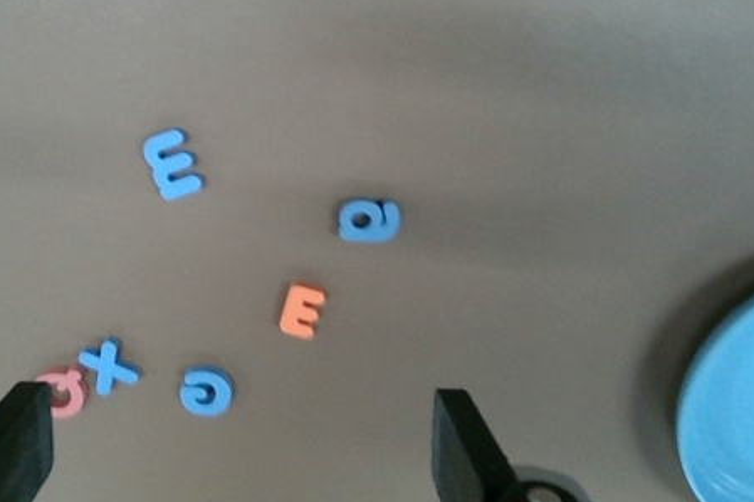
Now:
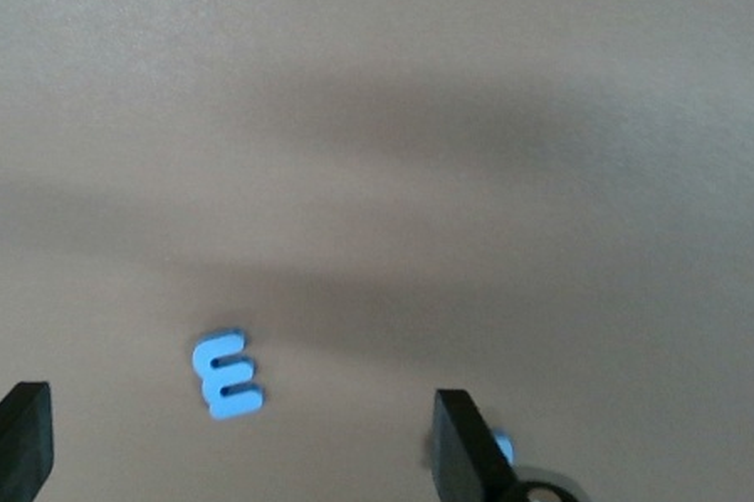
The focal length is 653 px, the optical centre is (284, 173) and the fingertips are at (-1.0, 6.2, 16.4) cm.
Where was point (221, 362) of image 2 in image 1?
[166, 153]
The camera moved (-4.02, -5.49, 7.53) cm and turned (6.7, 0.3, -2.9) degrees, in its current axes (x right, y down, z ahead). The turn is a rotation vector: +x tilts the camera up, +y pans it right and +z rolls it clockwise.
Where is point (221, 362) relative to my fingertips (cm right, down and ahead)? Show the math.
Same point in image 1: (166, 153)
Lens distortion: small
Corrected for the turn = (166, 153) rotated by (-6.7, -0.3, 2.9) degrees = (161, 223)
Shift in y = 223 - 362 = -139 px
Pixels from centre = 223 - 173 = 50 px
Depth = (focal length * move down - pixels from centre * move ahead) / shift = (653 * (-5.49) - 50 * 7.53) / (-139) = (-3584.97 - 376.5) / (-139) = -3961.47 / (-139) = 28.5 cm
Right of the camera = (x - centre x) * depth / focal length = (221 - 284) * 28.5 / 653 = -2.7 cm
Down from the camera = (y - centre y) * depth / focal length = (362 - 173) * 28.5 / 653 = 8.2 cm
From the fingertips = (right, down, depth) - fingertips = (-2.7, 8.2, 28.5) - (-1.0, 6.2, 16.4) = (-1.7, 2.0, 12.1) cm
Between the fingers? no
